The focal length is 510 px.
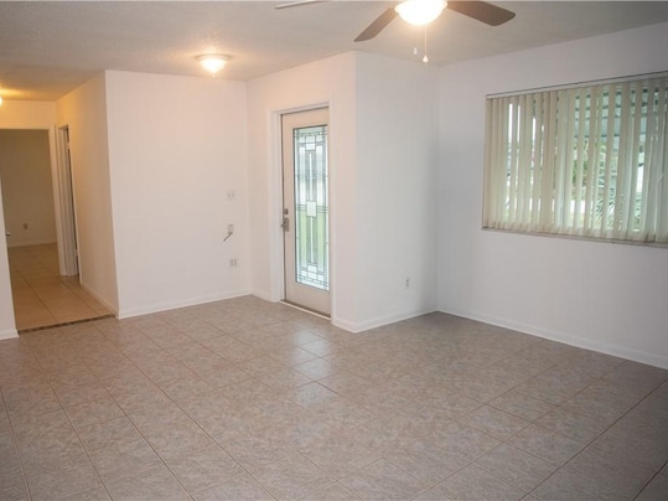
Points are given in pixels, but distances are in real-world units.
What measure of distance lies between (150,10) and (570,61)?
10.6ft

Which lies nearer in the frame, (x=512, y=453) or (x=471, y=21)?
(x=512, y=453)

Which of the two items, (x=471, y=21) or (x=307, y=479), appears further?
(x=471, y=21)

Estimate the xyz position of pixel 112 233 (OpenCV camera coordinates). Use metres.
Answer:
(-2.27, -0.17, 5.16)

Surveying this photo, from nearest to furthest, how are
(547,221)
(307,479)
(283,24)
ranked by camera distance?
(307,479) < (283,24) < (547,221)

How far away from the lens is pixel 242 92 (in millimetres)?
5851

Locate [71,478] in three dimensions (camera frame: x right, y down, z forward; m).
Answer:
(-1.34, 1.16, 2.56)

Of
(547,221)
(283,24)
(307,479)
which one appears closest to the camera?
(307,479)

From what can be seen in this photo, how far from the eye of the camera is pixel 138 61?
4569 millimetres

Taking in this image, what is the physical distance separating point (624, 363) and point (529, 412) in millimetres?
1274

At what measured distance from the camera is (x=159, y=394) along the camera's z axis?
3.52 m

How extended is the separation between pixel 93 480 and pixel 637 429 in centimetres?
304

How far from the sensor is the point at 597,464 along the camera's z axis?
2.74m

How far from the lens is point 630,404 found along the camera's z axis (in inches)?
134

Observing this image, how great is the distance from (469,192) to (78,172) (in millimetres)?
4515

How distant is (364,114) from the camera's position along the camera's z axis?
4.56 metres

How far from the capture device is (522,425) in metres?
3.12

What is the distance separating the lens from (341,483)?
100 inches

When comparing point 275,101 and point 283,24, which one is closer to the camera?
point 283,24

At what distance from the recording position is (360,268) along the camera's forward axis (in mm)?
4739

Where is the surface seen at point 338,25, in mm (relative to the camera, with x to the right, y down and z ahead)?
(32, -1556, 3562)

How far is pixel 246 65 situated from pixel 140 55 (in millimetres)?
983

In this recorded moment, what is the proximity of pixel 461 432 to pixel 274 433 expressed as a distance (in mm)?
1097
